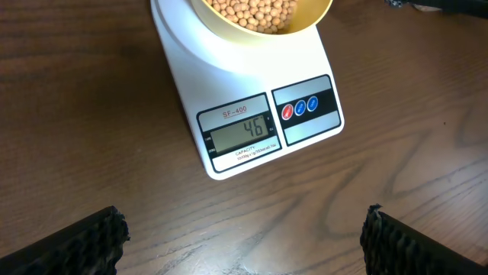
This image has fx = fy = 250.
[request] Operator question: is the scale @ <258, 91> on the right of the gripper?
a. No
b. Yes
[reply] b
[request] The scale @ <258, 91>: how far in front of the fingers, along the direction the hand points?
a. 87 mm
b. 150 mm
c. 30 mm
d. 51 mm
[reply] b
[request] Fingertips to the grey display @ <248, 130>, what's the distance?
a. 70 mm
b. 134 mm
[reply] b
